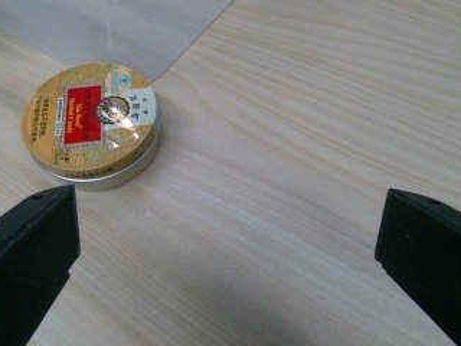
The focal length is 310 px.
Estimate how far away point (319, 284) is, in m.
0.142
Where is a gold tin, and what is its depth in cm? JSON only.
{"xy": [92, 124], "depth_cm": 15.7}
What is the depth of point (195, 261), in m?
0.148
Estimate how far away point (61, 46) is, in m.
0.218
